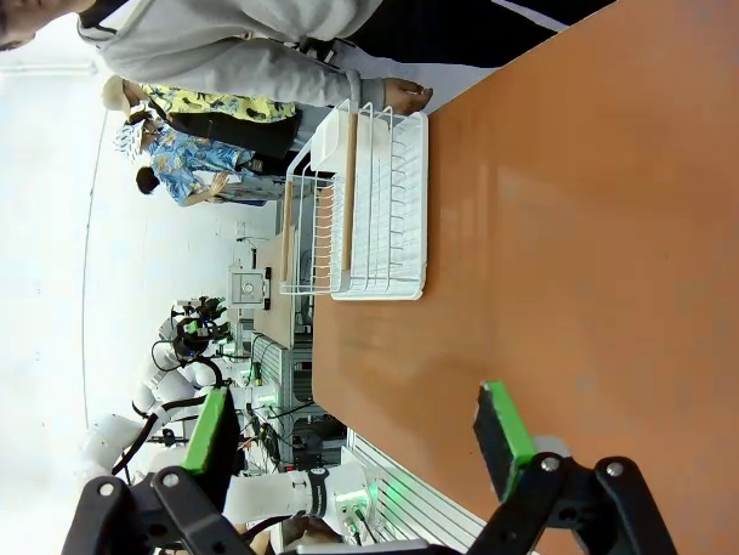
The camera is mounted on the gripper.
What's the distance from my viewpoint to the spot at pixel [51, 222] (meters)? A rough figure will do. 2.97
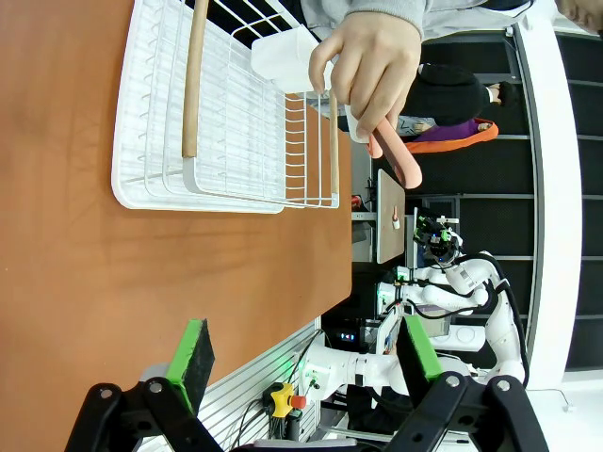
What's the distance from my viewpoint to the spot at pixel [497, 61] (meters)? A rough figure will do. 4.14
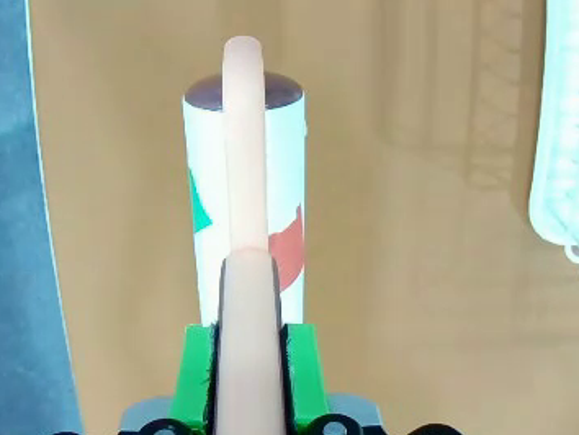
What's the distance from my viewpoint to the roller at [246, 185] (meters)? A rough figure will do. 0.16
